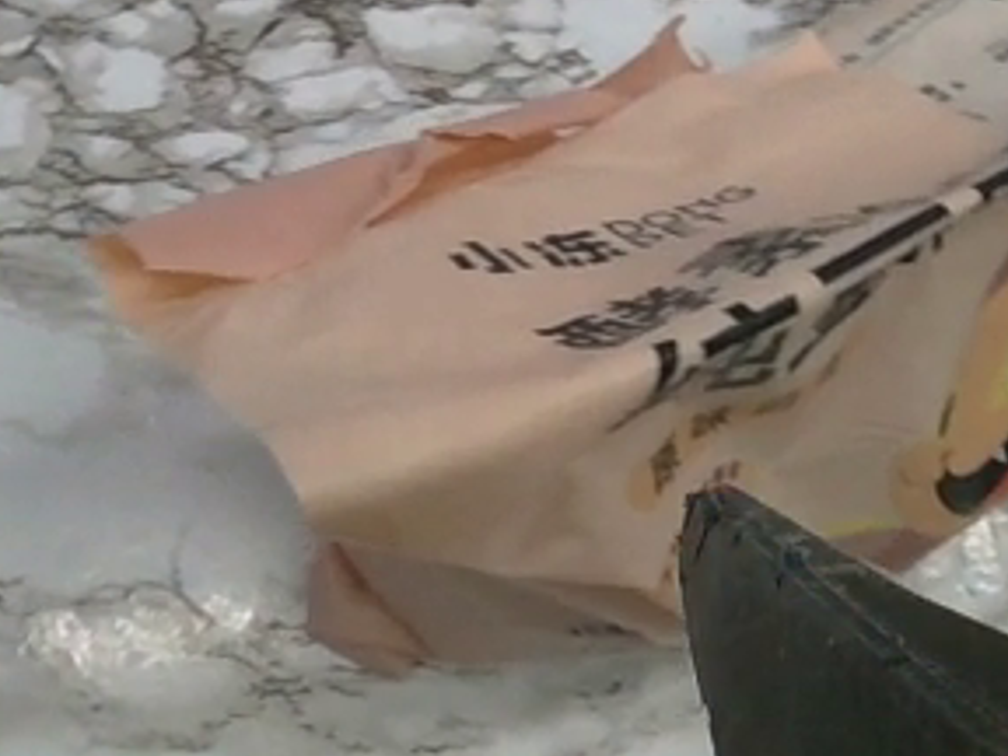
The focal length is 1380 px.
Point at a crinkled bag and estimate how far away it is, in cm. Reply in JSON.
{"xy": [796, 327], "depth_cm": 19.9}
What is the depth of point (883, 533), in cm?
27.8
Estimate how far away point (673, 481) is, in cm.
22.1
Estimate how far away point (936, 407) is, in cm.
26.0
